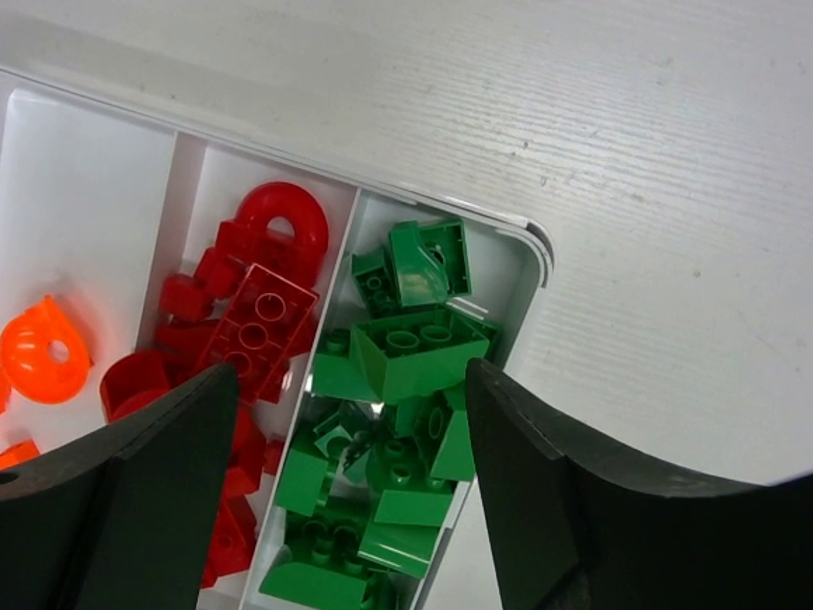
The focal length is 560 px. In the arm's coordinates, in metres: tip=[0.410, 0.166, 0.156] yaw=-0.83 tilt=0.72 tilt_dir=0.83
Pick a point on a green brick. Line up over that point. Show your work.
Green brick: pixel (410, 354)
Going straight down, the gripper lands at: (374, 316)
Error right in the picture ≈ 0.015 m
Error up in the picture ≈ -0.012 m
Picture right, in the arm's axes = (cos(yaw), sin(yaw)) = (cos(-0.83), sin(-0.83)) = (0.675, -0.738)
Picture up, in the arm's axes = (-sin(yaw), cos(yaw)) = (0.738, 0.675)
Move = error right × picture right + error up × picture up = 0.015 × (0.675, -0.738) + (-0.012) × (0.738, 0.675) = (0.001, -0.019) m
Goal = tip + move = (0.410, 0.166) + (0.001, -0.019) = (0.411, 0.147) m
Distance to move = √(0.001² + (-0.019)²) = 0.019 m
Lined up to begin with (within 0.02 m)? 0.019 < 0.02, so yes
